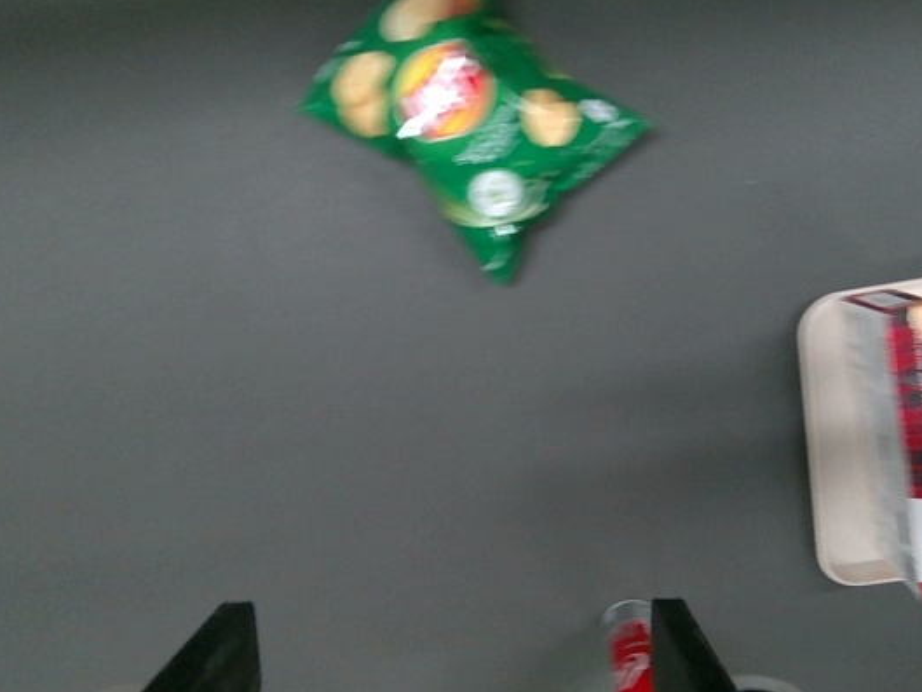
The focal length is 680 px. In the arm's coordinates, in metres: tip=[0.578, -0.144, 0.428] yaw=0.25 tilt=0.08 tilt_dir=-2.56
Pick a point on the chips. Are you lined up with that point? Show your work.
Chips: at (467, 105)
Going straight down, the gripper lands at: (519, 351)
Offset right in the image ≈ -0.033 m
Offset up in the image ≈ 0.187 m
Image right, in the arm's axes = (cos(yaw), sin(yaw)) = (cos(0.25), sin(0.25)) = (0.969, 0.247)
Image up, in the arm's axes = (-sin(yaw), cos(yaw)) = (-0.247, 0.969)
Move = offset right × image right + offset up × image up = -0.033 × (0.969, 0.247) + 0.187 × (-0.247, 0.969) = (-0.078, 0.173) m
Target = tip + move = (0.578, -0.144) + (-0.078, 0.173) = (0.500, 0.029) m
Distance to move = √((-0.078)² + 0.173²) = 0.190 m
Lined up (within 0.02 m)? 0.190 ≥ 0.02, so no
